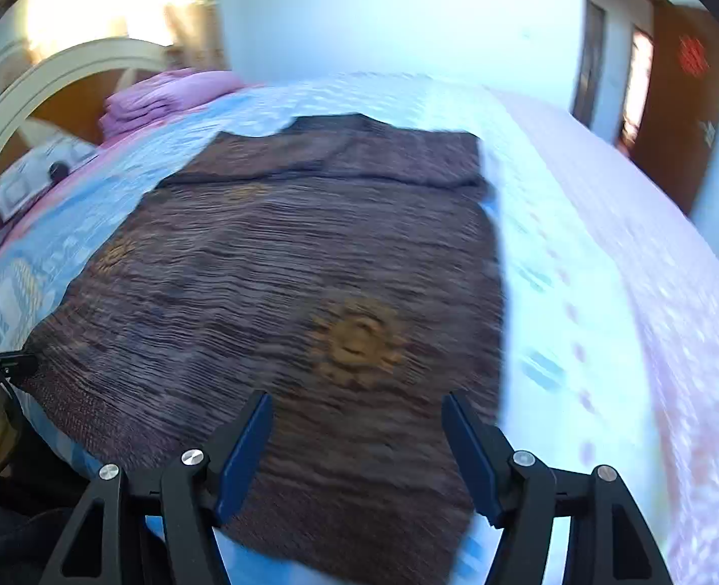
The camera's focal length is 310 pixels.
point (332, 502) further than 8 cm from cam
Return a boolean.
true
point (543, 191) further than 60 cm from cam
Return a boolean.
false
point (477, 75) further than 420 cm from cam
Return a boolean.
false
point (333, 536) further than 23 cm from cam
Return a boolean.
false
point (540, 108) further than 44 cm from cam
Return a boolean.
true
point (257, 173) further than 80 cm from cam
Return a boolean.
false
